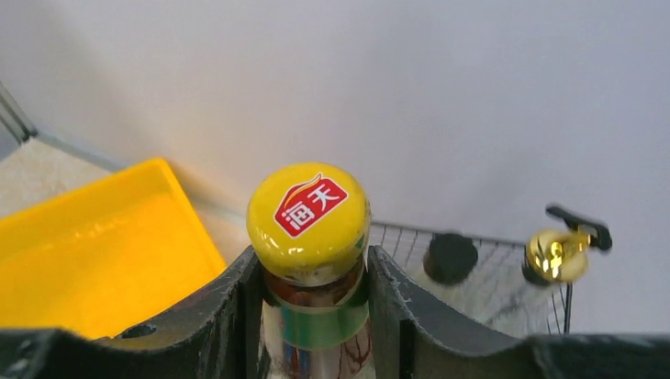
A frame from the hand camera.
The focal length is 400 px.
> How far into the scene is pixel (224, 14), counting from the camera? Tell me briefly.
36.4 cm.
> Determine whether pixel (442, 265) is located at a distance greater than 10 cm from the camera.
Yes.
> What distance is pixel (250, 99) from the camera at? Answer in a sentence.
Its depth is about 43.1 cm.
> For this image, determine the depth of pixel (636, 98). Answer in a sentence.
The depth is 27.2 cm.
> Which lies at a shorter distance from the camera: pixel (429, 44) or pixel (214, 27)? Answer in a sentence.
Pixel (429, 44) is the nearer one.
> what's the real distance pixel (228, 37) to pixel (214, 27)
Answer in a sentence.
It comes to 1.7 cm.
